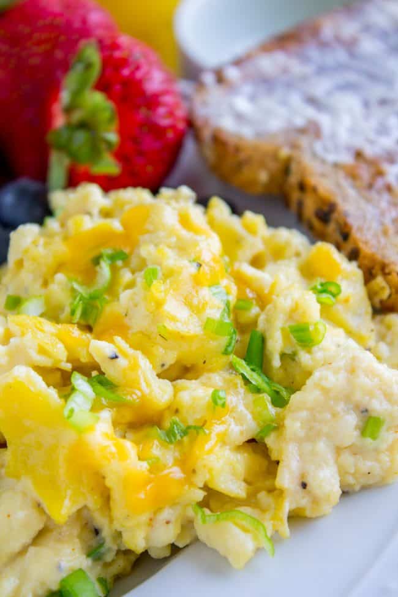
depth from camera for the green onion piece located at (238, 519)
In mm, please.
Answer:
173
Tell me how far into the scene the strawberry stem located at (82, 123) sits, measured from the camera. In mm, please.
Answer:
243
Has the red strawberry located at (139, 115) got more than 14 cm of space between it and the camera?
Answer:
yes
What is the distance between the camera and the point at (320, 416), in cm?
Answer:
17.7
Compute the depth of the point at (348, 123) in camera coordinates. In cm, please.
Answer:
23.6
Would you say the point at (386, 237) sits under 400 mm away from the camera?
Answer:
yes
